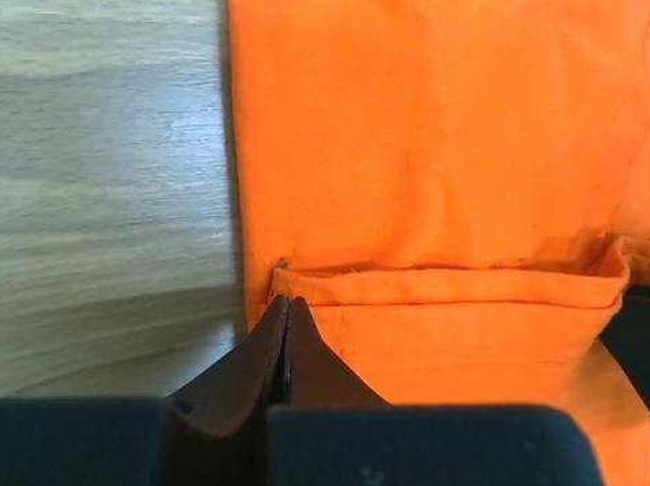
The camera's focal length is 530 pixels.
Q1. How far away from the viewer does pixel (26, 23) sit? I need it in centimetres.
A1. 12 cm

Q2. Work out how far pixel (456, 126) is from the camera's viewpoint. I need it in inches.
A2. 7 in

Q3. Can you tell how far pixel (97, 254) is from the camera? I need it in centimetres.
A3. 13 cm

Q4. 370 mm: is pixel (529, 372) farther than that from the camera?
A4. no

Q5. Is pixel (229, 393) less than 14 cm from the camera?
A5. yes

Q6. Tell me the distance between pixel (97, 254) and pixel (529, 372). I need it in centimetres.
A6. 16 cm

